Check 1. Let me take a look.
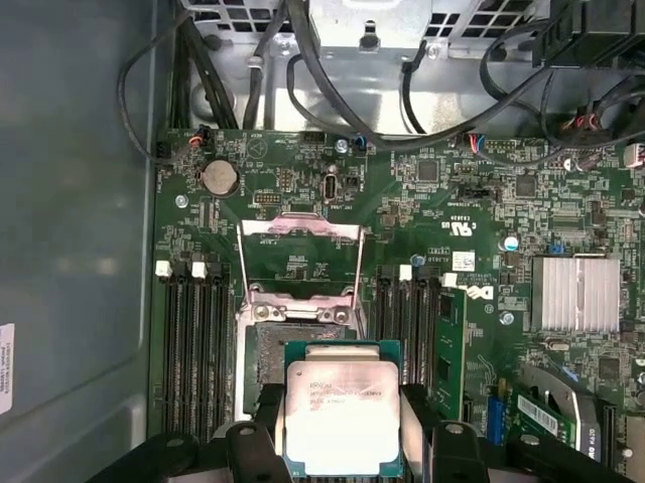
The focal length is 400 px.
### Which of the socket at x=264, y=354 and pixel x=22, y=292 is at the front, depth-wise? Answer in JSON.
{"value": "pixel x=22, y=292"}

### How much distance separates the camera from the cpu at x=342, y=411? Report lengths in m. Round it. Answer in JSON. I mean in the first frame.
{"value_m": 0.15}

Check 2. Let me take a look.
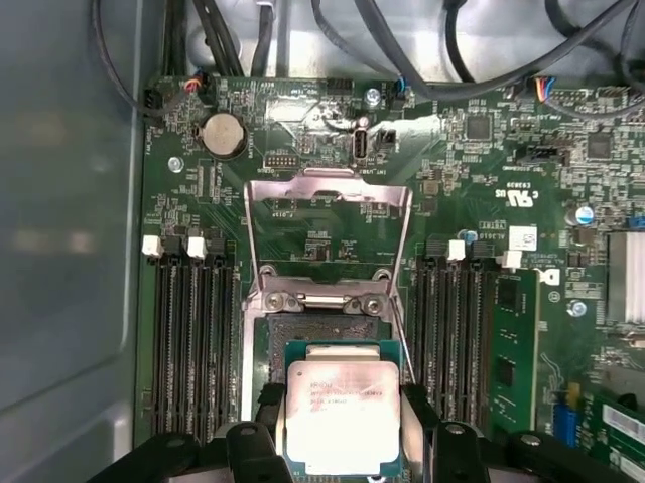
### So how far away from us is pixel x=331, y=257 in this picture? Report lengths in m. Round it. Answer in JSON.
{"value_m": 0.19}

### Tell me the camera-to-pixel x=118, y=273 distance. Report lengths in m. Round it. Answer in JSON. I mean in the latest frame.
{"value_m": 0.18}

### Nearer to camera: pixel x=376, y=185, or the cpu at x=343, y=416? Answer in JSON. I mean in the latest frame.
{"value": "cpu at x=343, y=416"}

